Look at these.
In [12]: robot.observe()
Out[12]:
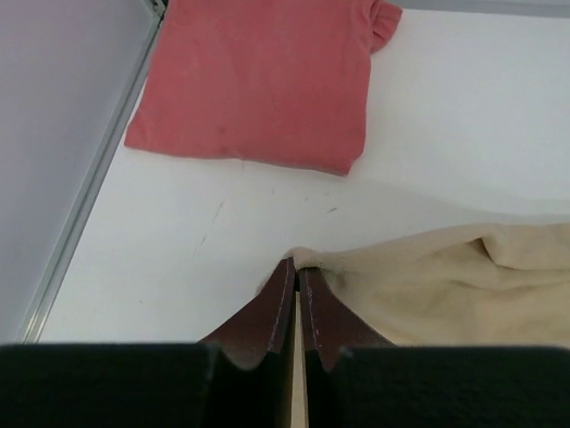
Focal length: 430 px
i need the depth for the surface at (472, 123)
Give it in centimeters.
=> 41.2 cm
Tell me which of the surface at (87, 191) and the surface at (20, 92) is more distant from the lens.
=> The surface at (87, 191)
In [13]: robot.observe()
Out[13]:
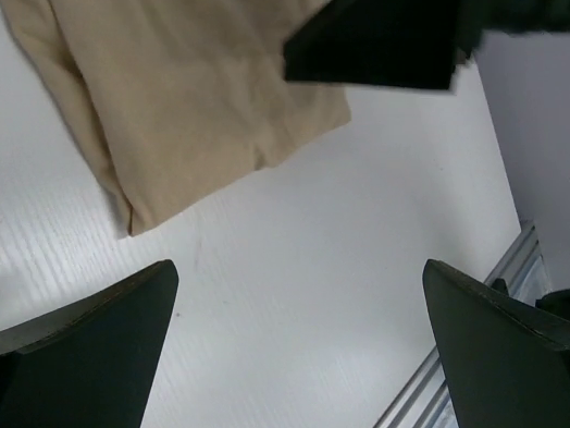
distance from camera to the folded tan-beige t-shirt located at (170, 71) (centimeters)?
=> 28.3 cm
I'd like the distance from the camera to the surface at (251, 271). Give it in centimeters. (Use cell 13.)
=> 32.7 cm
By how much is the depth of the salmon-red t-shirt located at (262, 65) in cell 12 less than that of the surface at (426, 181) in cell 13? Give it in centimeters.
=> 7.5 cm
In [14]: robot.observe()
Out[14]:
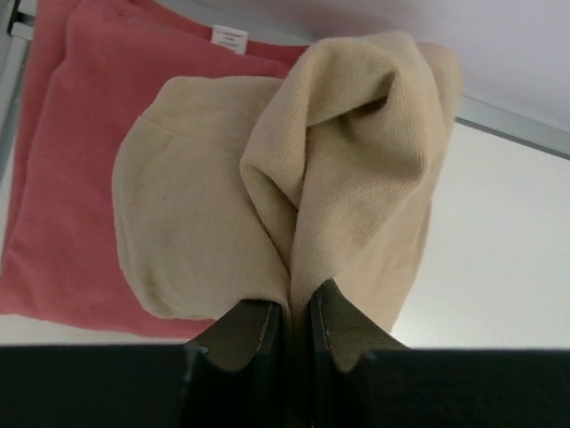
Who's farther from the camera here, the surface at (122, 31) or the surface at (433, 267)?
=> The surface at (433, 267)
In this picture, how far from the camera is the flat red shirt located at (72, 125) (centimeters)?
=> 27.9 cm
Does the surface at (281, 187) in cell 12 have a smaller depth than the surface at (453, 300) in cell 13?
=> No
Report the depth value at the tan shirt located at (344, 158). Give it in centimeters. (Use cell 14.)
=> 12.8 cm
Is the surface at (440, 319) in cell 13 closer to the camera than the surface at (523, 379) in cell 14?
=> No
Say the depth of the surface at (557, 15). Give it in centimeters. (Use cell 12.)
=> 44.2 cm
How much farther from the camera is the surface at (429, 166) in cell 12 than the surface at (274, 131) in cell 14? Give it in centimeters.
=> 28.3 cm
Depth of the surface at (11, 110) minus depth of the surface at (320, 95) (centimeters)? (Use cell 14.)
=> 18.9 cm
